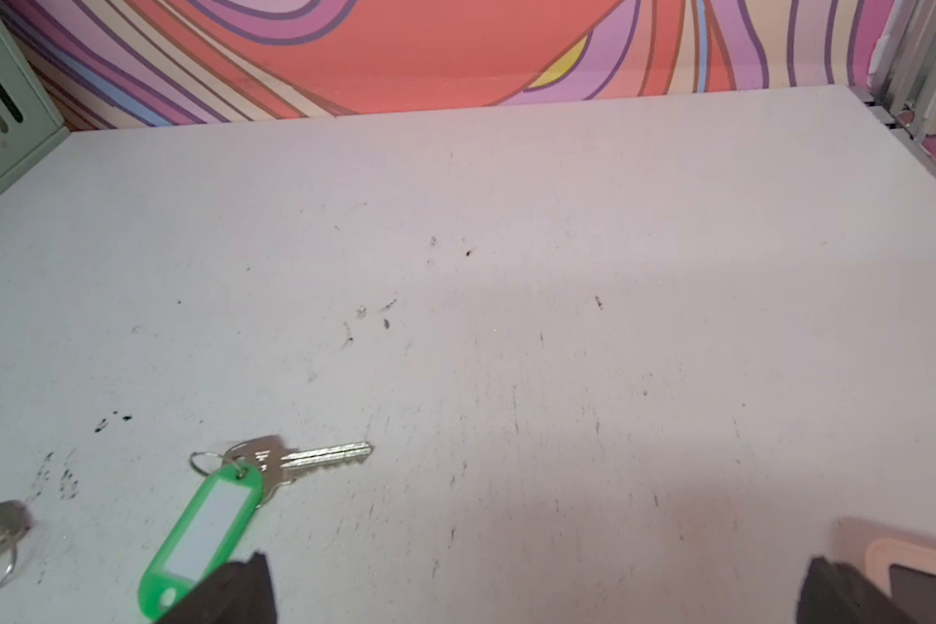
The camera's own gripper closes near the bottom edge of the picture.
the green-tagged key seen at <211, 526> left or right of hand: left
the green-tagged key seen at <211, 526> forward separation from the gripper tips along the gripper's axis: 7.1cm
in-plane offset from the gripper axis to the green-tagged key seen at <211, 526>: left by 11.5cm and down by 6.7cm
